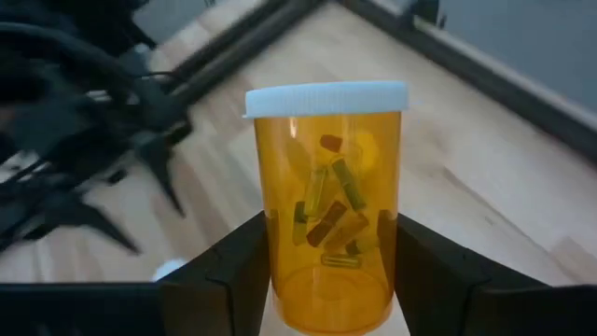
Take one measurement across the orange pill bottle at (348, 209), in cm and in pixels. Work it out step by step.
Physical size ≈ 3.8 cm
Endpoints: (265, 209), (396, 209)
Size in the image = 396 - 265 = 131 px
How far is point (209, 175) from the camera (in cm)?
39.7
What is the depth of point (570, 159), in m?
0.287
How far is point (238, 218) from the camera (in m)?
0.359
